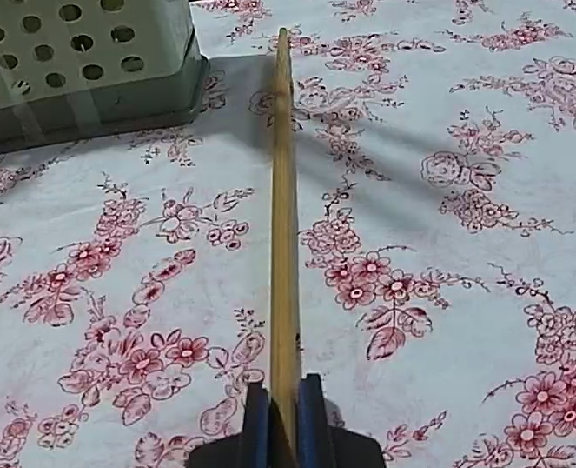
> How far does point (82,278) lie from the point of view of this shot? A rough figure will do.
7 in or so.
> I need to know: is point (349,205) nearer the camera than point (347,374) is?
No
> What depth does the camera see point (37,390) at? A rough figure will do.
About 6 in.
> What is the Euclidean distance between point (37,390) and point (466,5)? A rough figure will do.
Looks like 12 in.
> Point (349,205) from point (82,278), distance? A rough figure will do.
About 4 in apart.
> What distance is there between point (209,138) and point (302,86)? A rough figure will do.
Somewhere around 2 in.
